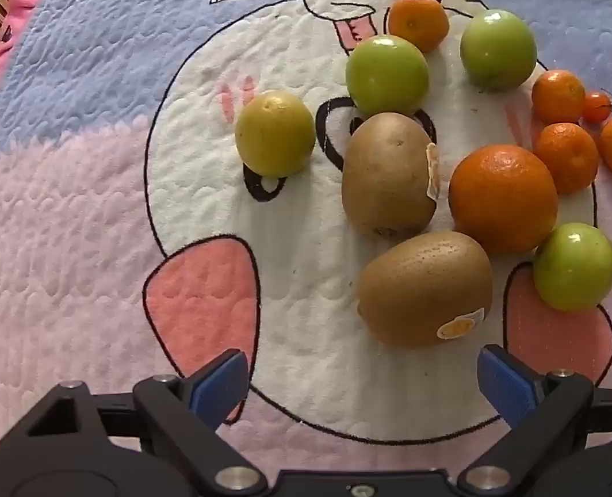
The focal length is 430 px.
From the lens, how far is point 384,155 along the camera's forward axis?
7.66 inches

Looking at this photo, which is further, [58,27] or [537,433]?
[58,27]

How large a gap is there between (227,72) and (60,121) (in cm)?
13.6

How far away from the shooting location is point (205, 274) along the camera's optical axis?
235 mm

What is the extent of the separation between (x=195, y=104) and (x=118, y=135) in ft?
0.19

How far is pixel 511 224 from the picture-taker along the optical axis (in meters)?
0.19

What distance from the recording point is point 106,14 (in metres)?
0.29

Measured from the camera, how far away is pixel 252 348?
22.2cm

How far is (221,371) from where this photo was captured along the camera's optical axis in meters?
0.12

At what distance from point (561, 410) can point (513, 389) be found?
0.03 meters

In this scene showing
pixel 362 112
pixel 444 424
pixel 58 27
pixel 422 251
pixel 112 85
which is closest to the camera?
pixel 422 251

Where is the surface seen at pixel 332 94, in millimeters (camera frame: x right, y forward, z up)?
(14, 253, 95)

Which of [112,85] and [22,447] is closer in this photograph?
[22,447]

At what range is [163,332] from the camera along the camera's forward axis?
230 mm

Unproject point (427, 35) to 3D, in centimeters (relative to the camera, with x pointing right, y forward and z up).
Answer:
(7.2, 23.6, 13.3)

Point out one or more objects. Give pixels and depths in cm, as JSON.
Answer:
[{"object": "tabletop", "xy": [72, 250], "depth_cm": 24.9}]

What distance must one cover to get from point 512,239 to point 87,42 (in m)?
0.34

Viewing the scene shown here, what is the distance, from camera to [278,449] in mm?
206
